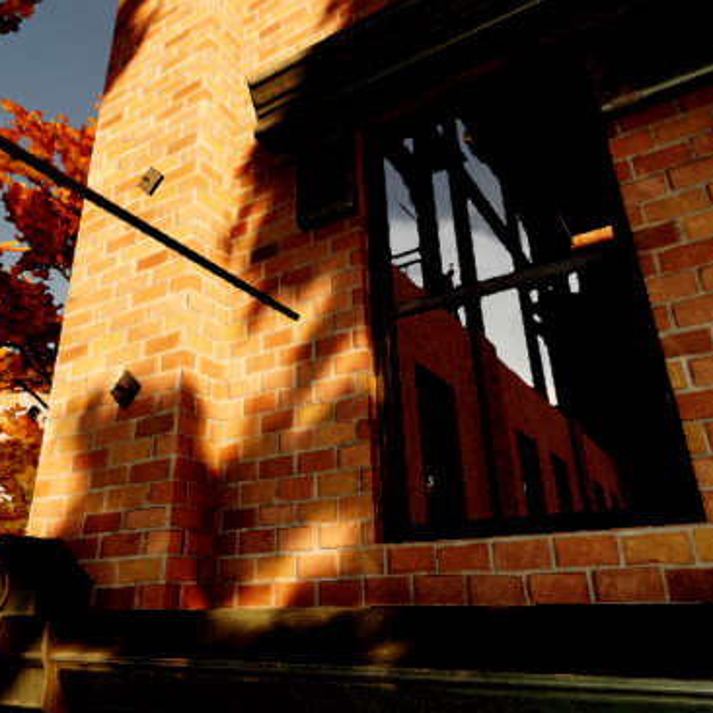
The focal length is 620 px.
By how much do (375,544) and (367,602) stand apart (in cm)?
19

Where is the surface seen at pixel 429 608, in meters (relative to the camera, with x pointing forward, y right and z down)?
(1.93, 0.21, 0.74)

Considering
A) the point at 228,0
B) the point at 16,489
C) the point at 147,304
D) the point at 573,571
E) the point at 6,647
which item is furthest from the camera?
the point at 16,489

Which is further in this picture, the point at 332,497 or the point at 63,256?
the point at 63,256

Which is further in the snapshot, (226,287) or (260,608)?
(226,287)

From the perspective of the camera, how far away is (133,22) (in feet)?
12.6

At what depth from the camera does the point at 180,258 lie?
2.87 meters

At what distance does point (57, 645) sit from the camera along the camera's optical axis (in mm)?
2355

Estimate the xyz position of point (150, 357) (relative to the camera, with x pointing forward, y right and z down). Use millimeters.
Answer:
(2764, -935, -2)

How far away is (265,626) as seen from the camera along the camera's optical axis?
2093 millimetres

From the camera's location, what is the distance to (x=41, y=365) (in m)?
6.56

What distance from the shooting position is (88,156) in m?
8.17

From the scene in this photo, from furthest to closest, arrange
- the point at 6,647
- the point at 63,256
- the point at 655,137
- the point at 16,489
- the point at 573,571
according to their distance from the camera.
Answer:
the point at 63,256
the point at 16,489
the point at 6,647
the point at 655,137
the point at 573,571

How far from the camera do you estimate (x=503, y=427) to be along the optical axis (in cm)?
777

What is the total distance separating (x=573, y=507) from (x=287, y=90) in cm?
945

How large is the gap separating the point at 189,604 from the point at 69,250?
6522 mm

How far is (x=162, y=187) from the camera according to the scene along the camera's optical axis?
311 centimetres

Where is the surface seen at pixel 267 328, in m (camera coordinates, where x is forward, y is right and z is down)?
(2.80, -0.41, -0.14)

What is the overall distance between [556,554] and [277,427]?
3.85ft

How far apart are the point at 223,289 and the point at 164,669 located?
1.62 metres

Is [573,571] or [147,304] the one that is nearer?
[573,571]

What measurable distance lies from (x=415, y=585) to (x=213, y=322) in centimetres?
146

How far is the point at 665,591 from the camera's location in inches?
70.7
